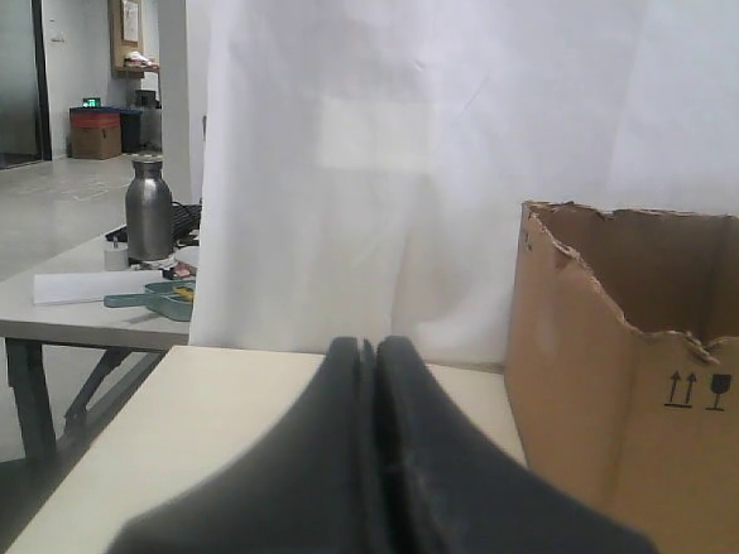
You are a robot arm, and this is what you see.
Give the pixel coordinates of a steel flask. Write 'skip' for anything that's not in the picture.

column 148, row 207

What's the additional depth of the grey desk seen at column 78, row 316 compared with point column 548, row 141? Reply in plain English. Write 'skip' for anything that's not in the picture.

Estimated 288 mm.

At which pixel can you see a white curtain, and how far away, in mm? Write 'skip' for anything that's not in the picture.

column 418, row 159, 637 mm

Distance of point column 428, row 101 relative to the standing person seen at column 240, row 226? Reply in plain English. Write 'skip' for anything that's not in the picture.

skip

